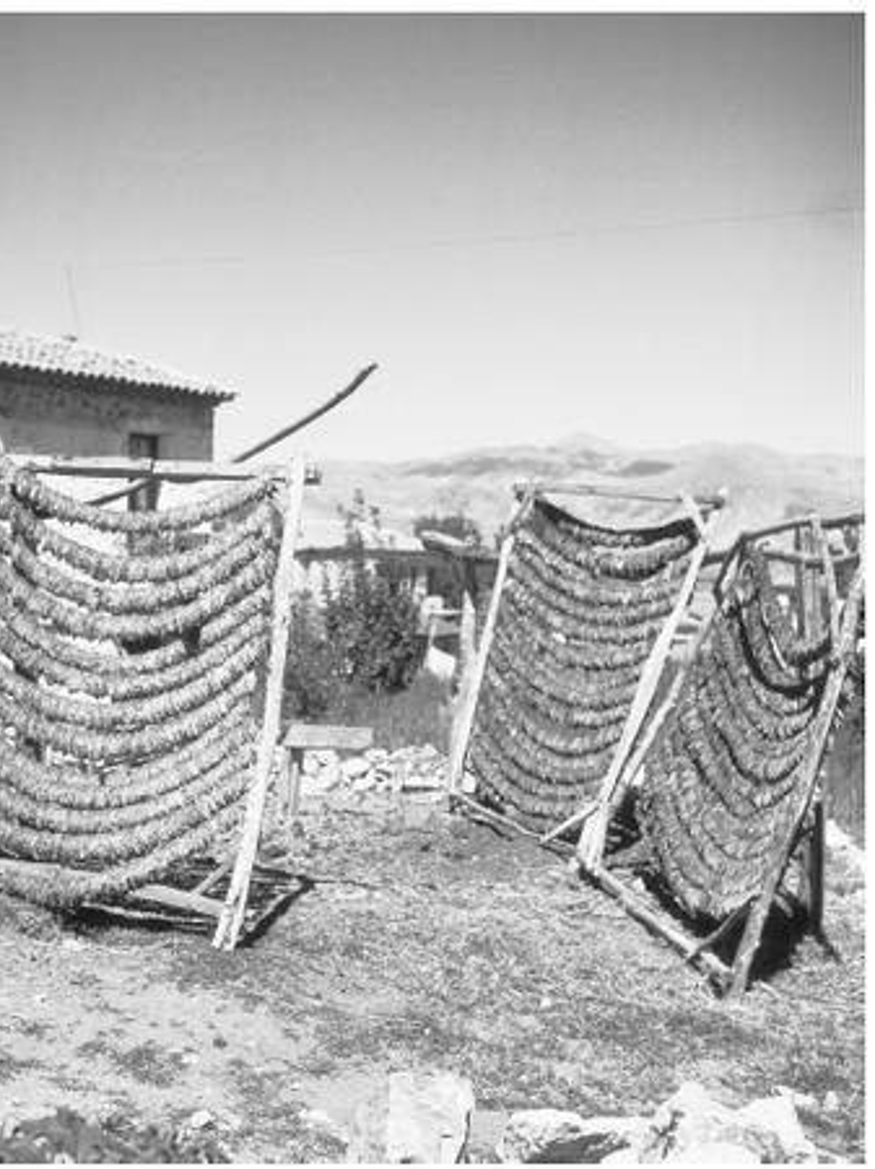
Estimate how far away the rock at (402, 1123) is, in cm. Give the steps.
Opposite edges: (352, 1120), (471, 1119)
True size ~ 33.9 cm
Apparent size = sqrt((471 - 352)**2 + (1120 - 1119)**2) = 119 px
Focal length ~ 1230 px
Distance = focal length * true size / apparent size = 1230 * 33.9 / 119 = 350.4 cm
